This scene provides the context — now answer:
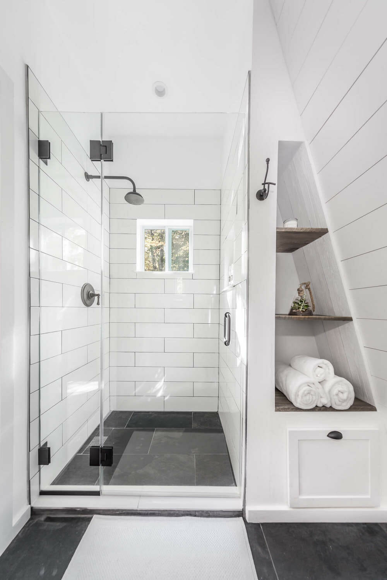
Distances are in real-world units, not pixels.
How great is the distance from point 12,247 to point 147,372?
3.03 ft

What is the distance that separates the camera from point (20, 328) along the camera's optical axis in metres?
1.43

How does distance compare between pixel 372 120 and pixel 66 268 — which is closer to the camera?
pixel 372 120

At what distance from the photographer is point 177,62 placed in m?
1.81

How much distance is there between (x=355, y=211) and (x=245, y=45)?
110 centimetres

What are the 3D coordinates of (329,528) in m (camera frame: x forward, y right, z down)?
(1.40, 0.66, 1.16)

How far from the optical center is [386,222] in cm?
110

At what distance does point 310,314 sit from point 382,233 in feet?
2.08

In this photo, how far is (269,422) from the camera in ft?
4.79

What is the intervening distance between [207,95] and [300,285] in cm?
148

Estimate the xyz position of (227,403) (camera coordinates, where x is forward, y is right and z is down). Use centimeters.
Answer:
(165, 19, 64)

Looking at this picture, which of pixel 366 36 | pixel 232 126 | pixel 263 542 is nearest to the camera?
pixel 366 36

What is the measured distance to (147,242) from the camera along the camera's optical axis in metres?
1.59

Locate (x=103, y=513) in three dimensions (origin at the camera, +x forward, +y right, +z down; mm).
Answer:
(1476, -457, 1141)

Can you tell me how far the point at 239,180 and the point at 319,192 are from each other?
42 cm

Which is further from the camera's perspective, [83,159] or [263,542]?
[83,159]

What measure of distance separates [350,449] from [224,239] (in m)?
1.25

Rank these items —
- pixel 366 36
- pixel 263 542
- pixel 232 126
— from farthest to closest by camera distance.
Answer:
1. pixel 232 126
2. pixel 263 542
3. pixel 366 36

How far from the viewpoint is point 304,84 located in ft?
4.34

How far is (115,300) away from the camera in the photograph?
5.24 ft

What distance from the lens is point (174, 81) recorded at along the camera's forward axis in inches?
76.1

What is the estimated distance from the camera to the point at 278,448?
4.78 ft

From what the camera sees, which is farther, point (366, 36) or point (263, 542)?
point (263, 542)
